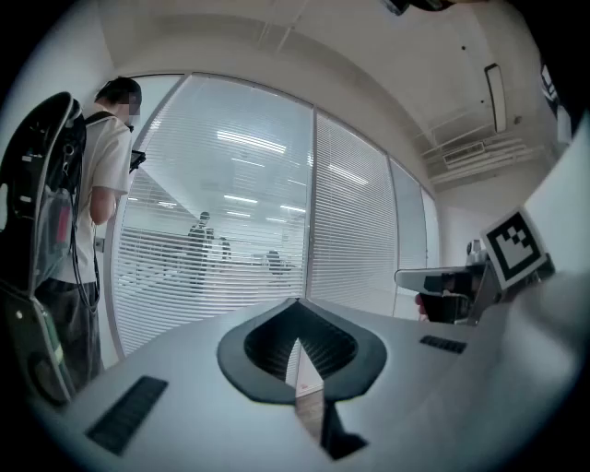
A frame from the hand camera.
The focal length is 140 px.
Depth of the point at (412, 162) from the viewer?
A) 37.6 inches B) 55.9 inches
B
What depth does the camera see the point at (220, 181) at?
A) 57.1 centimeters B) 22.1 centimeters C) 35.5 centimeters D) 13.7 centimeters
A
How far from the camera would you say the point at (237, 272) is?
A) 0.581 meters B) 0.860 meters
A
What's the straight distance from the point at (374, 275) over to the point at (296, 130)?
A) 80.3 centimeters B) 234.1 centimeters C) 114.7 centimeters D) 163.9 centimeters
C
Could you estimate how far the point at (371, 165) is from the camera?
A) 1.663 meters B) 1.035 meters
B
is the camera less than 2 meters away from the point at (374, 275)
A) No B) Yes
B
